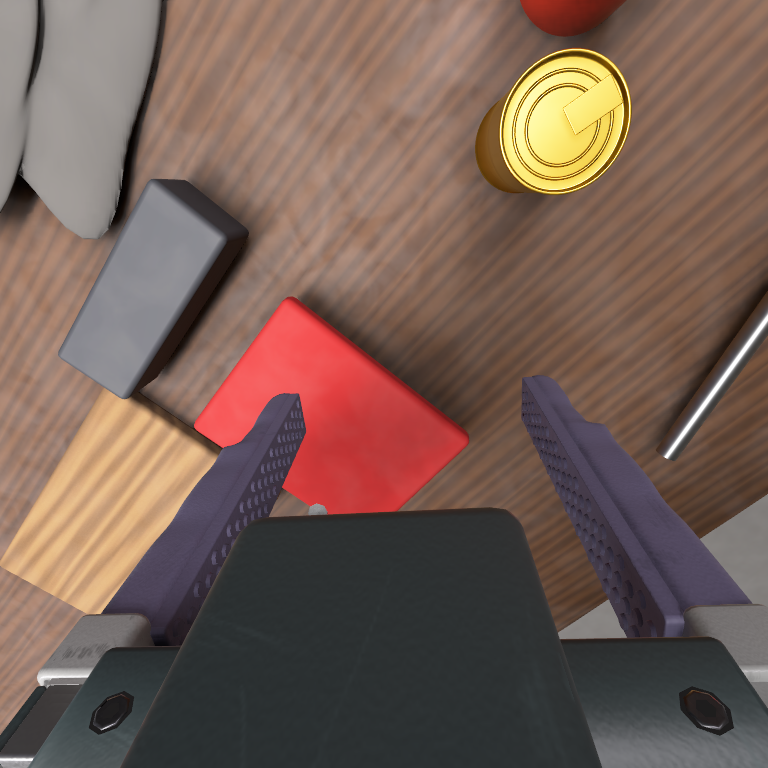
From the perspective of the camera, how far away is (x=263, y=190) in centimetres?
33.0

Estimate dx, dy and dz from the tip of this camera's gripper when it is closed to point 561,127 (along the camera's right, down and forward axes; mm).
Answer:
(77, -133, 51)

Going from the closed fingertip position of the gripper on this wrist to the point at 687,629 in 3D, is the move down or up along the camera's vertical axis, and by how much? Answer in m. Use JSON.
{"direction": "down", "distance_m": 0.029}

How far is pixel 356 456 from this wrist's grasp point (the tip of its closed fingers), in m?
0.205

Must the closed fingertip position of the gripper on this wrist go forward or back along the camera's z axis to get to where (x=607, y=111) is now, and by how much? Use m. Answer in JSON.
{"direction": "forward", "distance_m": 0.046}

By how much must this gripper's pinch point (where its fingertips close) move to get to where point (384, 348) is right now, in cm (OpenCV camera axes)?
(-0.9, -3.7, 20.4)

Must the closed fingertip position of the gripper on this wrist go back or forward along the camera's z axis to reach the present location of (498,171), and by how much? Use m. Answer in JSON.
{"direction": "forward", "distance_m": 0.090}

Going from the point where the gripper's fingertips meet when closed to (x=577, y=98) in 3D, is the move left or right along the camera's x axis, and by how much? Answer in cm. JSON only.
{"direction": "right", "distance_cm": 8.2}

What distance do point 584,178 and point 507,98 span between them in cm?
5.5

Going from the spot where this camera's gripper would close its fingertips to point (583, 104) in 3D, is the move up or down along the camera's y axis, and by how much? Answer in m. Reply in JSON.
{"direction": "up", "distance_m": 0.140}

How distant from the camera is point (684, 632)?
0.070 meters

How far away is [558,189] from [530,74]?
54 mm

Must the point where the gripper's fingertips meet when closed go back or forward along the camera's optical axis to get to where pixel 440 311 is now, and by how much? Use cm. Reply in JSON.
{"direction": "forward", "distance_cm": 18.8}

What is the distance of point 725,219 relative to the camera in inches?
12.48

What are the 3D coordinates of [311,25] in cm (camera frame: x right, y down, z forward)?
(-4.6, -22.9, 28.9)

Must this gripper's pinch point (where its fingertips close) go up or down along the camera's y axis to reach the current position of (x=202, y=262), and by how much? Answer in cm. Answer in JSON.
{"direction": "up", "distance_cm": 9.0}

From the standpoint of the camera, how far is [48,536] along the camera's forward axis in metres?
0.457

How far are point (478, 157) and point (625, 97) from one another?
107mm

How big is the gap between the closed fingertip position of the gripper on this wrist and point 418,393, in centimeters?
21.9

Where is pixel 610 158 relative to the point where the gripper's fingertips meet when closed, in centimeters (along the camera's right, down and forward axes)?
(10.2, -11.9, 5.4)
